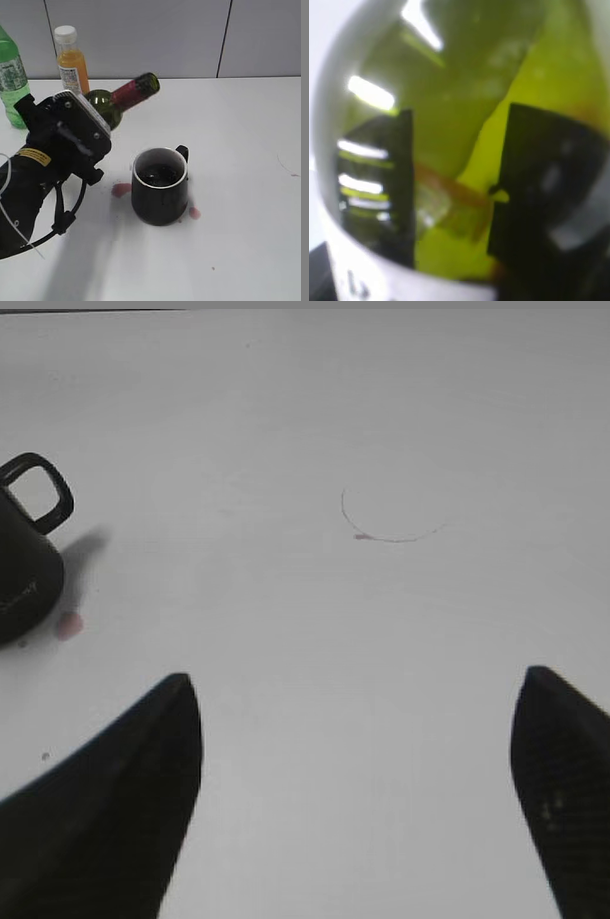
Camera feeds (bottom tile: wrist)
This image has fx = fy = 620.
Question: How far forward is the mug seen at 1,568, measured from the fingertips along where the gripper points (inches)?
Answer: 9.1 inches

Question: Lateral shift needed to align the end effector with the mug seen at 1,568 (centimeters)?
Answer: 19.6 centimeters to the left

